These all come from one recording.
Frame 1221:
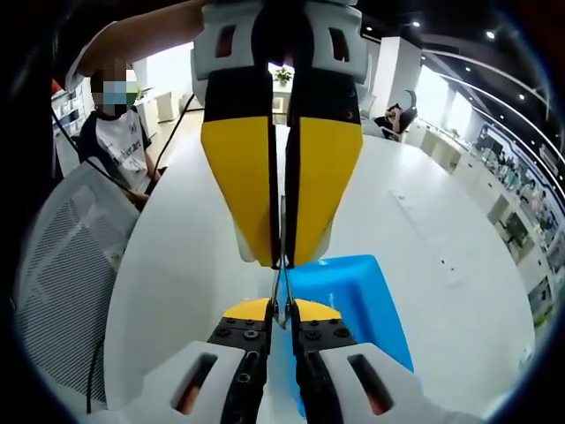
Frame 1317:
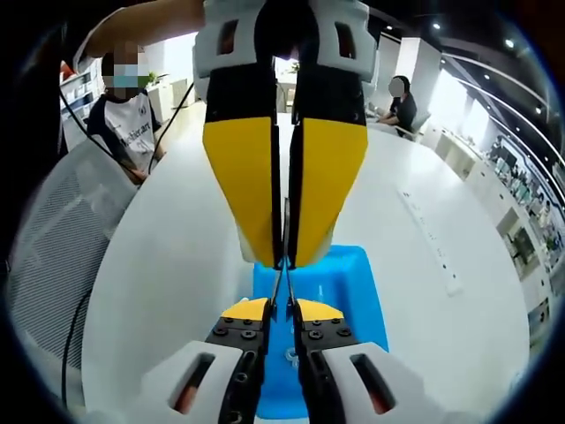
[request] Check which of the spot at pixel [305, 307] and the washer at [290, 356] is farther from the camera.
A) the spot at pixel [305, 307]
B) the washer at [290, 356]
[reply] B) the washer at [290, 356]
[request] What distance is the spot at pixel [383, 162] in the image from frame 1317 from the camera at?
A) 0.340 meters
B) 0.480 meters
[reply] B) 0.480 meters
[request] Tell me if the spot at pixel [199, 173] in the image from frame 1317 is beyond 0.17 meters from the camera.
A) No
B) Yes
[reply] B) Yes
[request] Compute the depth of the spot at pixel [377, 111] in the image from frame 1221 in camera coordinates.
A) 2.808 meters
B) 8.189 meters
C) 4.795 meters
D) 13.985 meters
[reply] A) 2.808 meters
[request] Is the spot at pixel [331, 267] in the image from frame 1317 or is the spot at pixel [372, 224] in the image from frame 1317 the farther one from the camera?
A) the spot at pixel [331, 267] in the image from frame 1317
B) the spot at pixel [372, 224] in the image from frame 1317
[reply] B) the spot at pixel [372, 224] in the image from frame 1317
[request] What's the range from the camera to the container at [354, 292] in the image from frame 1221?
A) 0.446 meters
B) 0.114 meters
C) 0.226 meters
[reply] C) 0.226 meters
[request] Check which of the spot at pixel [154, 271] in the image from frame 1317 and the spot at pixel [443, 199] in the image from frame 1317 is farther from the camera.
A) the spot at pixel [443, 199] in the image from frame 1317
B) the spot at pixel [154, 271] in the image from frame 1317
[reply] A) the spot at pixel [443, 199] in the image from frame 1317
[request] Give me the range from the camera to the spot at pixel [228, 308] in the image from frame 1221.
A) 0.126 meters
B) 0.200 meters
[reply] B) 0.200 meters
